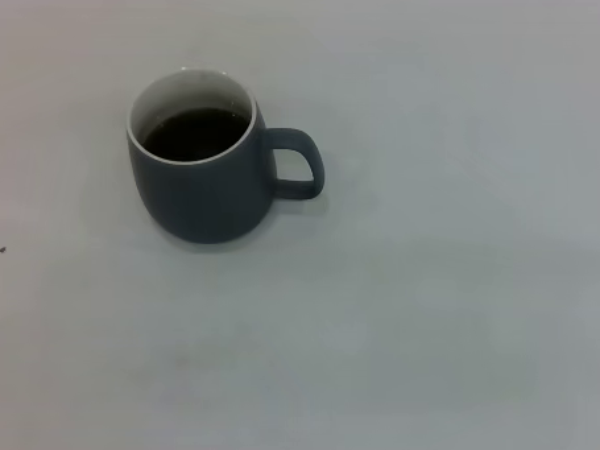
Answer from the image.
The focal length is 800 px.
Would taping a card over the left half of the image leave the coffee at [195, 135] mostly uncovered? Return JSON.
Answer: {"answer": "no"}
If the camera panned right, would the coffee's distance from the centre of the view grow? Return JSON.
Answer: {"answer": "yes"}
